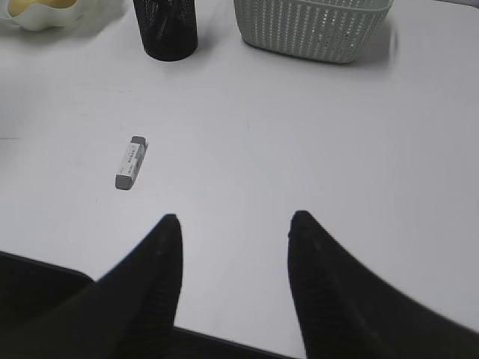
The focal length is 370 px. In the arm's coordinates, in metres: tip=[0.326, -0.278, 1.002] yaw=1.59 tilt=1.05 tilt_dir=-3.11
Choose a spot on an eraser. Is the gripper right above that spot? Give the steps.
Eraser: at (130, 164)
Where the gripper would land: (243, 354)
Offset right in the image ~ -0.112 m
Offset up in the image ~ 0.175 m
Image right, in the arm's axes = (cos(yaw), sin(yaw)) = (cos(1.59), sin(1.59)) = (-0.019, 1.000)
Image up, in the arm's axes = (-sin(yaw), cos(yaw)) = (-1.000, -0.019)
Move = offset right * image right + offset up * image up = -0.112 * (-0.019, 1.000) + 0.175 * (-1.000, -0.019) = (-0.173, -0.115) m
New position = tip + move = (0.326, -0.278) + (-0.173, -0.115) = (0.153, -0.393) m
Distance to move = sqrt((-0.173)**2 + (-0.115)**2) = 0.208 m
Lined up (within 0.02 m)? 0.208 >= 0.02, so no
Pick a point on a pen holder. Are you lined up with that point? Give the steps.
Pen holder: at (167, 22)
Where the gripper would land: (243, 354)
Offset right in the image ~ -0.082 m
Offset up in the image ~ 0.357 m
Image right, in the arm's axes = (cos(yaw), sin(yaw)) = (cos(1.59), sin(1.59)) = (-0.019, 1.000)
Image up, in the arm's axes = (-sin(yaw), cos(yaw)) = (-1.000, -0.019)
Move = offset right * image right + offset up * image up = -0.082 * (-0.019, 1.000) + 0.357 * (-1.000, -0.019) = (-0.355, -0.089) m
New position = tip + move = (0.326, -0.278) + (-0.355, -0.089) = (-0.029, -0.367) m
Distance to move = sqrt((-0.355)**2 + (-0.089)**2) = 0.366 m
Lined up (within 0.02 m)? 0.366 >= 0.02, so no
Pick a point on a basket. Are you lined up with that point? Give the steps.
Basket: at (323, 30)
Where the gripper would land: (243, 354)
Offset right in the image ~ 0.108 m
Offset up in the image ~ 0.343 m
Image right, in the arm's axes = (cos(yaw), sin(yaw)) = (cos(1.59), sin(1.59)) = (-0.019, 1.000)
Image up, in the arm's axes = (-sin(yaw), cos(yaw)) = (-1.000, -0.019)
Move = offset right * image right + offset up * image up = 0.108 * (-0.019, 1.000) + 0.343 * (-1.000, -0.019) = (-0.345, 0.101) m
New position = tip + move = (0.326, -0.278) + (-0.345, 0.101) = (-0.019, -0.177) m
Distance to move = sqrt((-0.345)**2 + 0.101**2) = 0.359 m
Lined up (within 0.02 m)? 0.359 >= 0.02, so no
